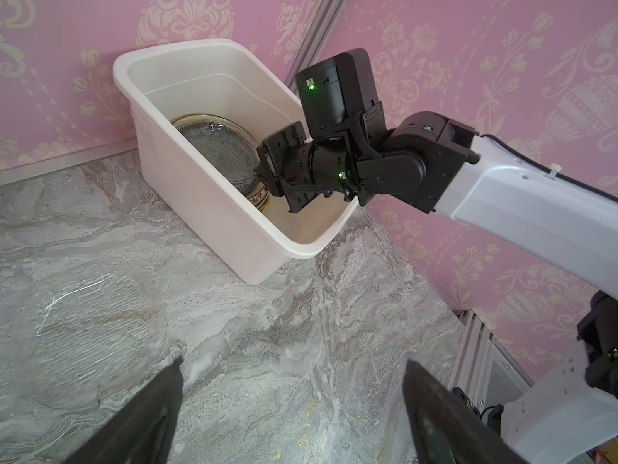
- Taking the point at [488, 171] as the reference, how far behind it is the point at [301, 77] in depth (centimetres)? Round it.
- 3 centimetres
- How much distance separates the camera from the point at [567, 145] (centimetres)? Round it.
- 47 centimetres
- Which one is closer up, the point at [532, 249] or the point at [148, 214]?
- the point at [532, 249]
- how far apart the point at [488, 171] and the point at [532, 249]
Measure in centimetres. Round it.
- 7 centimetres
- The point at [527, 417] and the point at [212, 24]: which is further from the camera?
- the point at [212, 24]
- How far is it from the point at [301, 77] over to the point at [567, 145] (centimetres)? Round it.
- 51 centimetres
